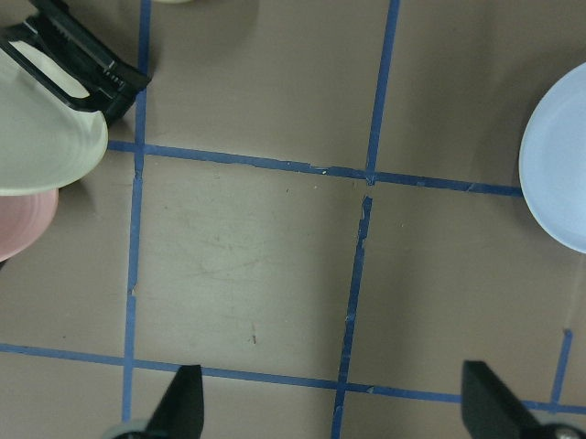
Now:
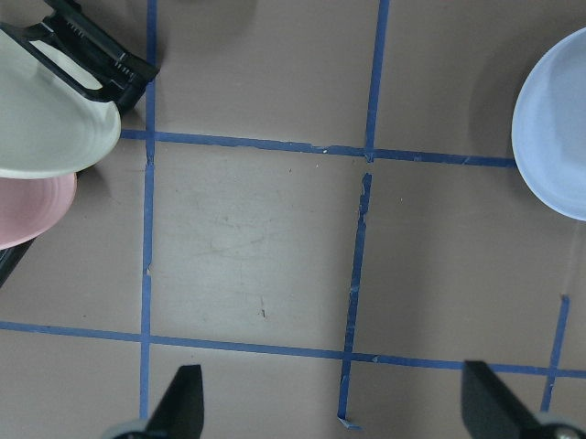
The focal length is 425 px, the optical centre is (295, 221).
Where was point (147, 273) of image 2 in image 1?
[132, 293]
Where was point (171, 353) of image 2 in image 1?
[156, 378]
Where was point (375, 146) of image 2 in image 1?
[377, 169]
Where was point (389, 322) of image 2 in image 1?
[385, 352]
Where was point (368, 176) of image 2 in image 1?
[368, 199]
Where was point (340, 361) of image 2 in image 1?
[333, 391]
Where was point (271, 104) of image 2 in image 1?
[269, 121]
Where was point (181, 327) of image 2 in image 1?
[166, 352]
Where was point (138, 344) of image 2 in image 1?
[121, 368]
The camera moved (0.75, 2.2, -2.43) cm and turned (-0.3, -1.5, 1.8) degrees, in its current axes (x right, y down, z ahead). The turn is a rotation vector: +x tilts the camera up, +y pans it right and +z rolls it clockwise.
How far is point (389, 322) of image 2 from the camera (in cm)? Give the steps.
In image 1: (385, 352)
Lens distortion: small
With the camera's turn undone = (385, 352) rotated by (0.3, 1.5, -1.8) degrees = (401, 347)
Disparity in y = 347 - 322 = 25 px
Pixels from centre = 347 - 221 = 126 px
Depth = (focal length * move down - pixels from centre * move ahead) / disparity = (425 * 2.2 - 126 * (-2.43)) / 25 = (935 - (-306.18)) / 25 = 1241.18 / 25 = 49.6 cm
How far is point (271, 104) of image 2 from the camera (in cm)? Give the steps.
In image 1: (269, 121)
Lens distortion: small
With the camera's turn undone = (269, 121) rotated by (0.3, 1.5, -1.8) degrees = (277, 119)
Disparity in y = 119 - 104 = 15 px
Pixels from centre = 119 - 221 = -102 px
Depth = (focal length * move down - pixels from centre * move ahead) / disparity = (425 * 2.2 - (-102) * (-2.43)) / 15 = (935 - 247.86) / 15 = 687.14 / 15 = 45.8 cm
